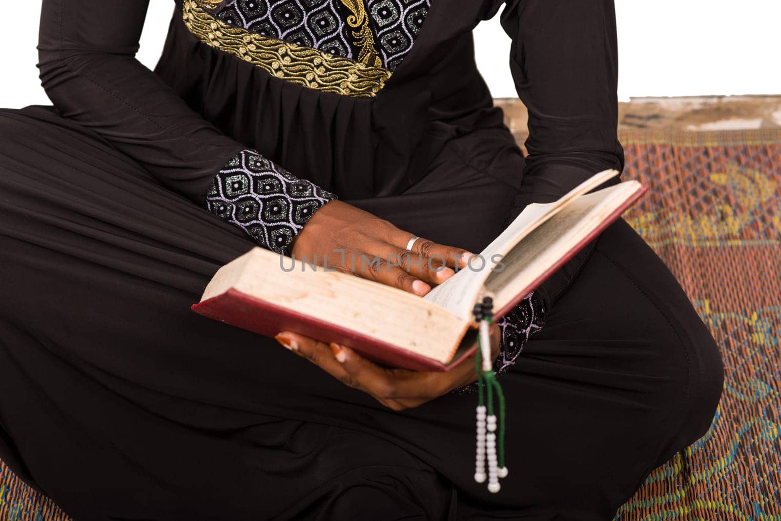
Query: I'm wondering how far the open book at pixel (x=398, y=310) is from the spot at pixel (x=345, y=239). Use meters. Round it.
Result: 0.2
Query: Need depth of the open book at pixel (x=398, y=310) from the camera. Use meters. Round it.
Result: 1.0
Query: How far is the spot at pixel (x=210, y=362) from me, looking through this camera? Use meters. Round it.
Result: 1.2
